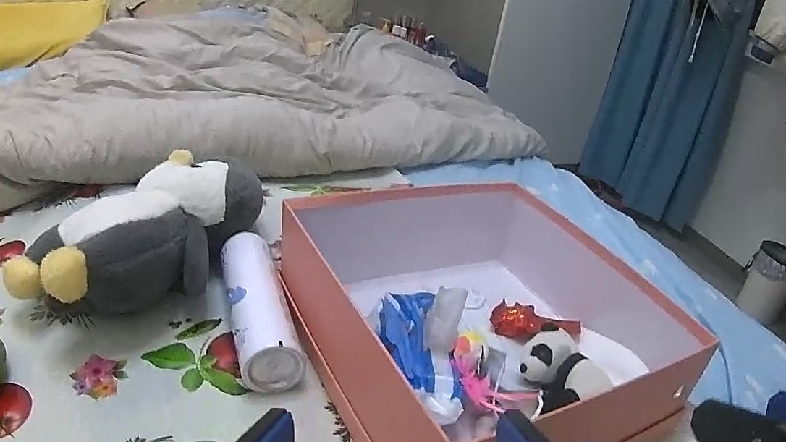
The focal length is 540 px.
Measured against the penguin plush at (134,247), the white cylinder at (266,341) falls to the right in the image.
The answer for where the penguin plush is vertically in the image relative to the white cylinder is up.
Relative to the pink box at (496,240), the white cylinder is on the left in the image.
